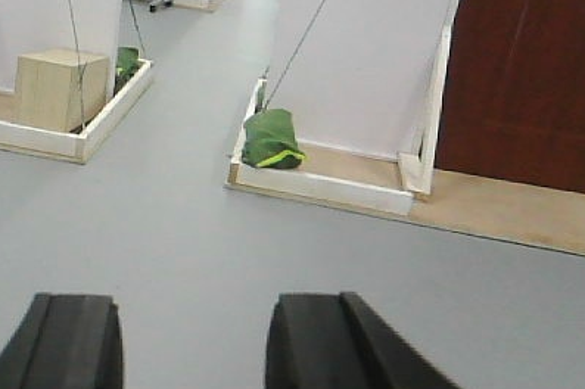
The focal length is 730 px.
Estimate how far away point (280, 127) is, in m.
2.69
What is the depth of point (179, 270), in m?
2.00
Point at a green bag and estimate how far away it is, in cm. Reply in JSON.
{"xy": [268, 148], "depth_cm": 255.9}
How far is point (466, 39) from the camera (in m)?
2.83
